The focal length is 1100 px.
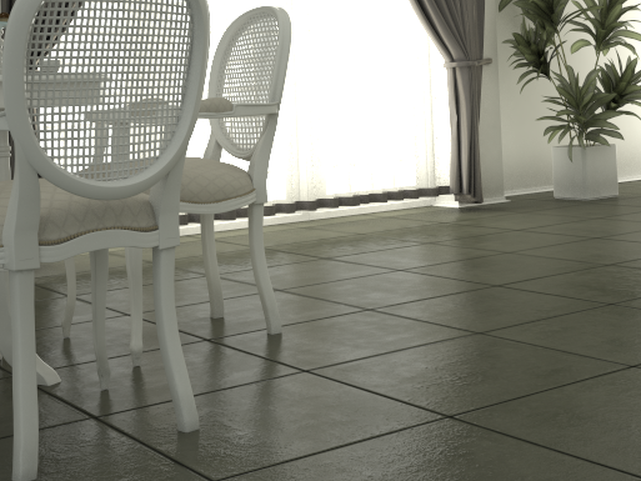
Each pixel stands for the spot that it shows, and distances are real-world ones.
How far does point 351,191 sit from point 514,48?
1.54m

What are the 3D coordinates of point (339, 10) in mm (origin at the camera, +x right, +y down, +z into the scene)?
(104, -1373, 6548)

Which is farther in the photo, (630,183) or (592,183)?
(630,183)

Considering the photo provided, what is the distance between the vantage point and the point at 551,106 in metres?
8.04

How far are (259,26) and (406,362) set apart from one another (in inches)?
51.0

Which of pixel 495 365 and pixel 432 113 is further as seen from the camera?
pixel 432 113

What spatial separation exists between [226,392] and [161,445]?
0.42 metres

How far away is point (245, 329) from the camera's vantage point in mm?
3716

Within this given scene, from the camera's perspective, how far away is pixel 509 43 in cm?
740

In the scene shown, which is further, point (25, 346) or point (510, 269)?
point (510, 269)

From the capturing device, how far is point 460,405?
2661mm

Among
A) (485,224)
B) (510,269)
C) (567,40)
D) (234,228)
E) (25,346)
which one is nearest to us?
(25,346)

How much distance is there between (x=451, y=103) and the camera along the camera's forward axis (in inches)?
270

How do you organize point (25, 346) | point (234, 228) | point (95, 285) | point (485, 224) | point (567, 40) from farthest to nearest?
point (567, 40) → point (234, 228) → point (485, 224) → point (95, 285) → point (25, 346)

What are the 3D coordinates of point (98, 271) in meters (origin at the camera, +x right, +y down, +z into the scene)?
(-0.57, 0.07, 2.99)

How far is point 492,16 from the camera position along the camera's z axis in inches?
287

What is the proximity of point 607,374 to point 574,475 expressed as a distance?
2.47 feet

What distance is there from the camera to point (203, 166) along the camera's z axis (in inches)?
137

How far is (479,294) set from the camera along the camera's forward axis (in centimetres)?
407

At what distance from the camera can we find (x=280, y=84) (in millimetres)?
3518

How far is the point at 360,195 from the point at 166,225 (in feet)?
14.0

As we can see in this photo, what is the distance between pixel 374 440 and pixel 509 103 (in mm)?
5674

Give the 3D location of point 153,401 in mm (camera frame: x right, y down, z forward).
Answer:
(-409, 390, 2896)
